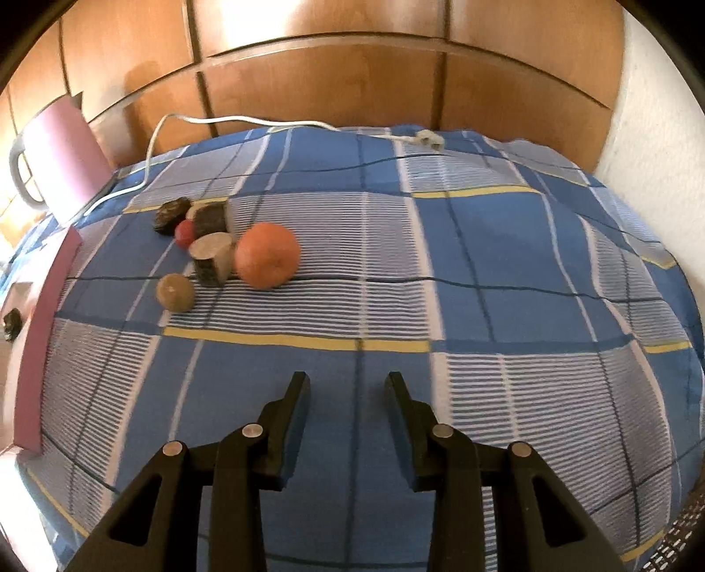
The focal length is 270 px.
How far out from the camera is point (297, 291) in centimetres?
16.4

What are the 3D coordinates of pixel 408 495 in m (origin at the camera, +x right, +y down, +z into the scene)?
(0.026, 0.079, 0.092)

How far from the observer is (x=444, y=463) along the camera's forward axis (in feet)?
0.21

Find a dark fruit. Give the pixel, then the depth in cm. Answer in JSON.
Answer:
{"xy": [172, 214], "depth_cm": 19.6}

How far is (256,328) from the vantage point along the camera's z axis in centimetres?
14.7

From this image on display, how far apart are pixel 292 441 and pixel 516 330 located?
139 mm

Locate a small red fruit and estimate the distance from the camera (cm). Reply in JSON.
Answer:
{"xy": [186, 232], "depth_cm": 18.0}

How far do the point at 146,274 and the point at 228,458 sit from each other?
0.623 feet

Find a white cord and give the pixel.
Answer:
(247, 119)

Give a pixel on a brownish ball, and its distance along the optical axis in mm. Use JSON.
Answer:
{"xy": [175, 292], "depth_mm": 141}

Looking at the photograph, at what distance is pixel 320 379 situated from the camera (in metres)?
0.13

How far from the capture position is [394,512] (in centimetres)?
8.7

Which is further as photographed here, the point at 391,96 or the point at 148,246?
the point at 391,96

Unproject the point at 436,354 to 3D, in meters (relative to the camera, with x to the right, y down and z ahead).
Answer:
(0.046, 0.025, 0.134)

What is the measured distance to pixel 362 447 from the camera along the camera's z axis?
4.21 inches

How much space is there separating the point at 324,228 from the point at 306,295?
0.215 feet

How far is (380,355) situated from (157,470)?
11.1 centimetres

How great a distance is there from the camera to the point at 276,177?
0.25m

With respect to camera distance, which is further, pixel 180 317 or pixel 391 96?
pixel 391 96

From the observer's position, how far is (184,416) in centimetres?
11.3
